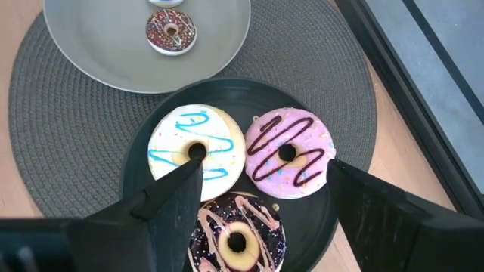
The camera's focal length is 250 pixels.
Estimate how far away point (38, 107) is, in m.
0.224
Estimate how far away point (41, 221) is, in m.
0.036
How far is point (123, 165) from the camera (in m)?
0.207
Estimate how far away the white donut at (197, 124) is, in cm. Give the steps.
Physical size: about 8.0 cm
Opposite edges: (155, 129), (242, 169)
Size in pixels = sqrt((242 - 155)^2 + (169 - 129)^2) = 96 px
Distance = focal length * physical size / size in pixels = 250 * 8.0 / 96 = 20.8 cm
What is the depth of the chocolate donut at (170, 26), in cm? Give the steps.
Physical size: about 4.8 cm
Opposite edges: (146, 32), (196, 32)
Size in pixels = 196 - 146 = 50 px
Distance = focal length * physical size / size in pixels = 250 * 4.8 / 50 = 24.0 cm
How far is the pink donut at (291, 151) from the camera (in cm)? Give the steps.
Physical size: about 7.9 cm
Opposite edges: (290, 108), (290, 198)
Size in pixels = 198 - 108 = 90 px
Distance = focal length * physical size / size in pixels = 250 * 7.9 / 90 = 21.9 cm
